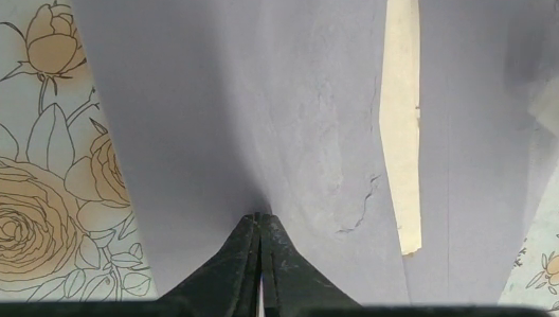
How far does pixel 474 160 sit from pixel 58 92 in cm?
14.1

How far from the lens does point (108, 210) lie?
138 millimetres

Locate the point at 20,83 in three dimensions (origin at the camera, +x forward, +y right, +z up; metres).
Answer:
(0.120, -0.070, 0.020)

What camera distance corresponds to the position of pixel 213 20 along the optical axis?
126mm

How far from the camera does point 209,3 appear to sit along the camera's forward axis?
0.409 ft

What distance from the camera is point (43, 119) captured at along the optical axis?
0.124 meters

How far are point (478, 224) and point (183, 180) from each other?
0.116 meters

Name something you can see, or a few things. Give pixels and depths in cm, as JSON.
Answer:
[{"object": "envelope", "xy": [218, 67], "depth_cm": 13.1}, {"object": "letter", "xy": [401, 120], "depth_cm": 15.4}]

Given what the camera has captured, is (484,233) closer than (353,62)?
No

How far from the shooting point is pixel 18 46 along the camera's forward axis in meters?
0.117

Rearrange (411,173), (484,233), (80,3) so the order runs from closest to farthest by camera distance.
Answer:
(80,3) < (411,173) < (484,233)

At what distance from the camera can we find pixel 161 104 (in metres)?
0.131

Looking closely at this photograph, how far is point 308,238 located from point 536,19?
0.107 m

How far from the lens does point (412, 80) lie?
150 millimetres

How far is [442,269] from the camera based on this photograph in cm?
18.2

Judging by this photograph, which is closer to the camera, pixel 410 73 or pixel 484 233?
pixel 410 73

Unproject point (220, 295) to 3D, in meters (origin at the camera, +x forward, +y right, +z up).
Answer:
(0.081, -0.011, -0.024)
